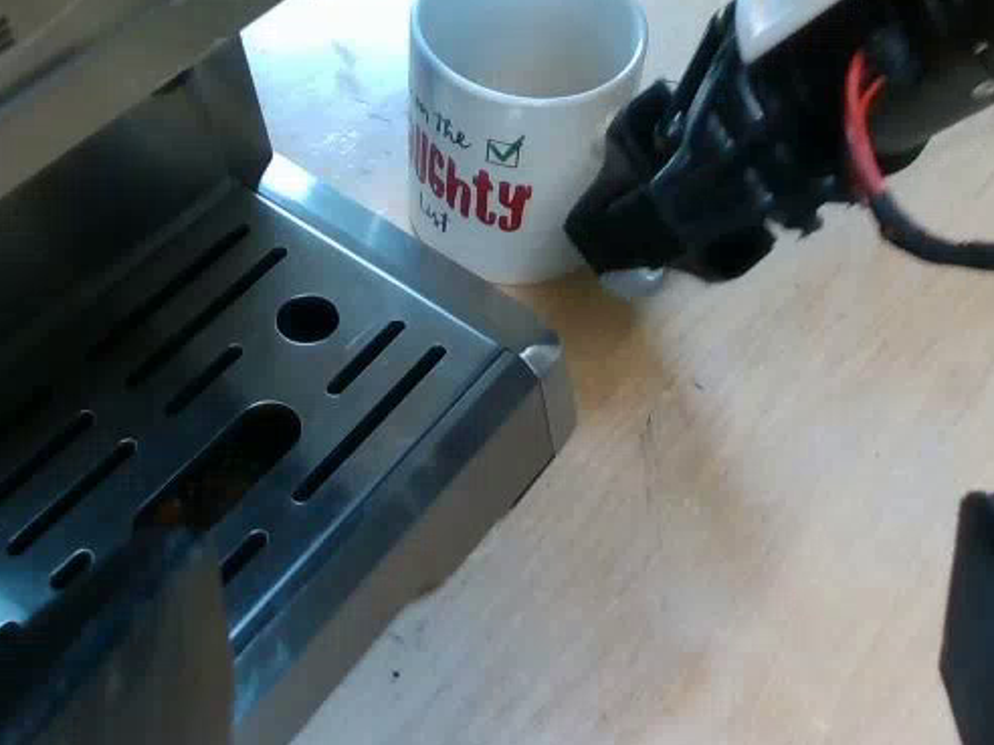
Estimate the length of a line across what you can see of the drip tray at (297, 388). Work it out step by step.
Physical size ≈ 12.8 cm
Edge pixels: (35, 352), (356, 656)
Size in pixels = √((356 − 35)² + (656 − 352)²) = 442 px
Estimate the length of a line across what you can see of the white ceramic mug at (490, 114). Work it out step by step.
Physical size ≈ 6.8 cm
Edge pixels: (411, 105), (605, 129)
Size in pixels = √((605 − 411)² + (129 − 105)²) = 195 px
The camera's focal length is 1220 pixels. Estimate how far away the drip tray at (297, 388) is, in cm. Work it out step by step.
Distance from the camera = focal length × physical size ÷ size in pixels = 1220 × 12.8 ÷ 442 = 35.3 cm
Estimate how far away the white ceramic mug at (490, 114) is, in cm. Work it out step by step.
Distance from the camera = focal length × physical size ÷ size in pixels = 1220 × 6.8 ÷ 195 = 42.5 cm
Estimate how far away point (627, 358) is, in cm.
45.1
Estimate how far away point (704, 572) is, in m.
0.400
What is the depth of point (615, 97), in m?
0.402
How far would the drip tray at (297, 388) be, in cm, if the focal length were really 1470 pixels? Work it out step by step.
Distance from the camera = focal length × physical size ÷ size in pixels = 1470 × 12.8 ÷ 442 = 42.6 cm
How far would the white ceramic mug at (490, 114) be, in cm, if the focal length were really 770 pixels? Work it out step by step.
Distance from the camera = focal length × physical size ÷ size in pixels = 770 × 6.8 ÷ 195 = 26.9 cm
